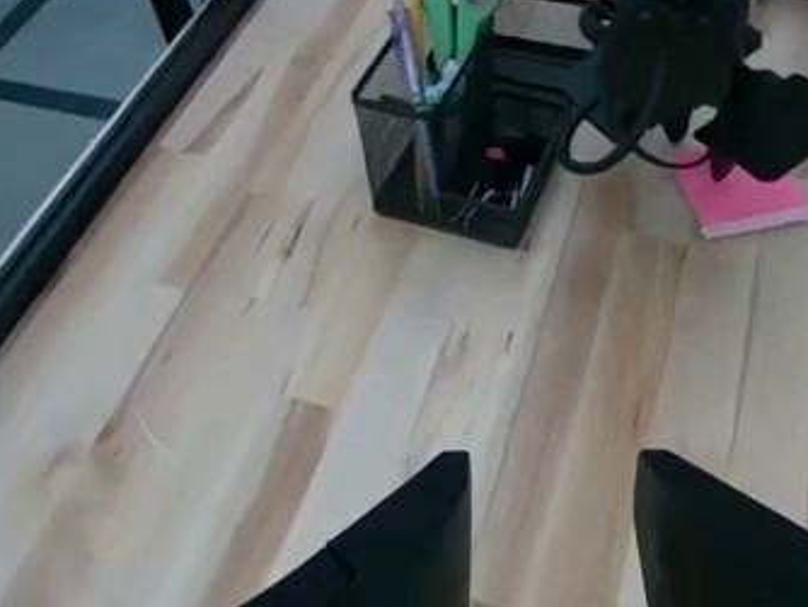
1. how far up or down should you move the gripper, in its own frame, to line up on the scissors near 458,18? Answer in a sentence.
You'd move 3.4 inches up.
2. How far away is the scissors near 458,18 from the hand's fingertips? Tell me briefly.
Something like 17.4 inches.
